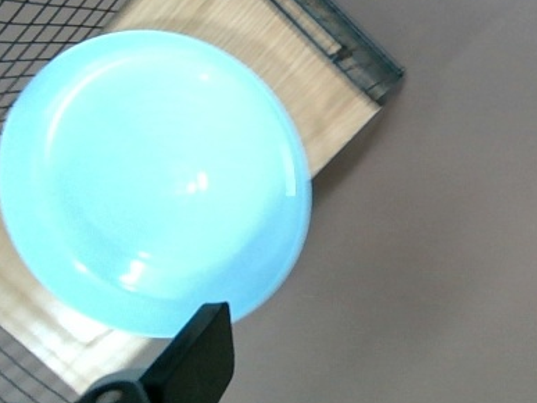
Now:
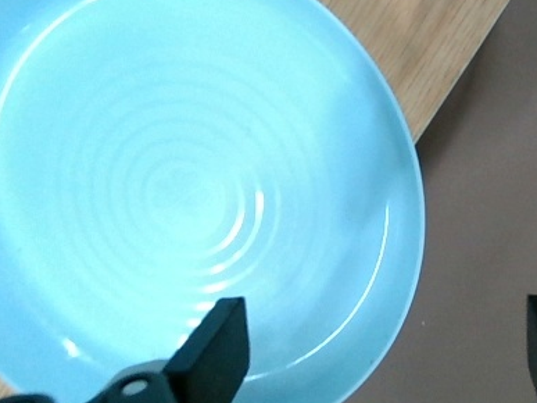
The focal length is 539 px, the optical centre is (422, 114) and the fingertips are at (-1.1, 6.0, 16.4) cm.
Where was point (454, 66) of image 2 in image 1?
[342, 137]
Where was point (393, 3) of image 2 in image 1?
[315, 95]
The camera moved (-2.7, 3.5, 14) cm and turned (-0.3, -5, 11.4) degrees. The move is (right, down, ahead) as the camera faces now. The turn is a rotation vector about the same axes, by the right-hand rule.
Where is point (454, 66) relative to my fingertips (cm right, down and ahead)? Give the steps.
Same point in image 1: (342, 137)
Lens distortion: small
Corrected for the turn = (342, 137) rotated by (0.3, 5, -11.4) degrees = (395, 145)
Shift in y = 145 - 66 = 79 px
Pixels from centre = 145 - 114 = 31 px
Depth = (focal length * move down - pixels from centre * move ahead) / shift = (539 * 3.5 - 31 * 14) / 79 = (1886.5 - 434) / 79 = 1452.5 / 79 = 18.4 cm
Right of the camera = (x - centre x) * depth / focal length = (454 - 422) * 18.4 / 539 = 1.1 cm
Down from the camera = (y - centre y) * depth / focal length = (66 - 114) * 18.4 / 539 = -1.6 cm
Offset = (right, down, depth) - fingertips = (1.1, -1.6, 18.4) - (-1.1, 6.0, 16.4) = (2.2, -7.6, 2.0) cm
Between the fingers? no
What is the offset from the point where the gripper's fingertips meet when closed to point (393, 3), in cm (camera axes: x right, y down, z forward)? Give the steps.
Same point in image 1: (315, 95)
Lens distortion: small
Corrected for the turn = (315, 95) rotated by (0.3, 5, -11.4) degrees = (361, 109)
Shift in y = 109 - 3 = 106 px
Pixels from centre = 109 - 114 = -5 px
Depth = (focal length * move down - pixels from centre * move ahead) / shift = (539 * 3.5 - (-5) * 14) / 106 = (1886.5 - (-70)) / 106 = 1956.5 / 106 = 18.5 cm
Right of the camera = (x - centre x) * depth / focal length = (393 - 422) * 18.5 / 539 = -1.0 cm
Down from the camera = (y - centre y) * depth / focal length = (3 - 114) * 18.5 / 539 = -3.8 cm
Offset = (right, down, depth) - fingertips = (-1.0, -3.8, 18.5) - (-1.1, 6.0, 16.4) = (0.1, -9.8, 2.1) cm
Between the fingers? no
